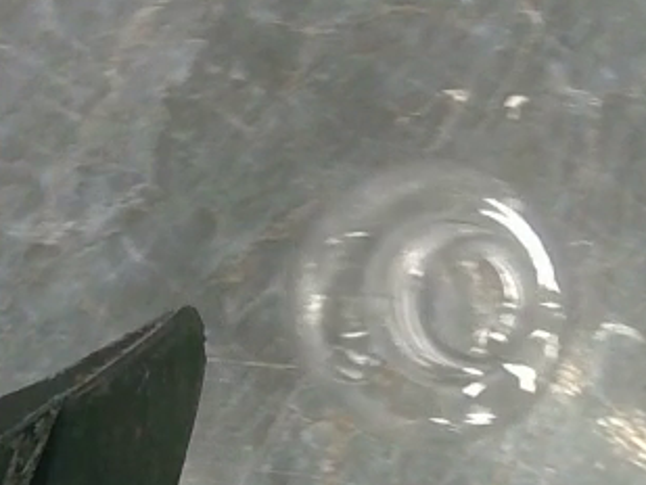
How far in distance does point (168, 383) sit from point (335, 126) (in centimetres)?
20.8

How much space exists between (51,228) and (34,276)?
0.018m

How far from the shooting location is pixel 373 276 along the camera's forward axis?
32.7cm

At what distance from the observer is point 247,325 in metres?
0.321

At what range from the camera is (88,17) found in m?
0.326

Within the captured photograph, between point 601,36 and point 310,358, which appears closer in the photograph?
point 310,358

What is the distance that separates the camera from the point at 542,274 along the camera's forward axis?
0.333 m

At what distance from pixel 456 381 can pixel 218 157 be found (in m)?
0.128

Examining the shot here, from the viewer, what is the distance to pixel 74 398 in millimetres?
108

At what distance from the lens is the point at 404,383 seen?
0.324m

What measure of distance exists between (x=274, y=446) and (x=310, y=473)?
0.017 metres

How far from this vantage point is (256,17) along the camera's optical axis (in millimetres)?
332

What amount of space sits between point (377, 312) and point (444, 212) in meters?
0.049

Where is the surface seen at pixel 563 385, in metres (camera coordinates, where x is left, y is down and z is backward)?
(-0.099, 0.059, -0.329)

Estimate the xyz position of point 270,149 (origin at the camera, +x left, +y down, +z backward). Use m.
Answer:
(0.020, -0.037, -0.328)

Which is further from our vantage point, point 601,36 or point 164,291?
point 601,36

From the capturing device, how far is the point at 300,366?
0.321 meters

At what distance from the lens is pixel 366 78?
334mm

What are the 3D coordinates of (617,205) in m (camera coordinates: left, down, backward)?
(-0.126, -0.016, -0.339)

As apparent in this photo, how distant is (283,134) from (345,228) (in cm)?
4.4
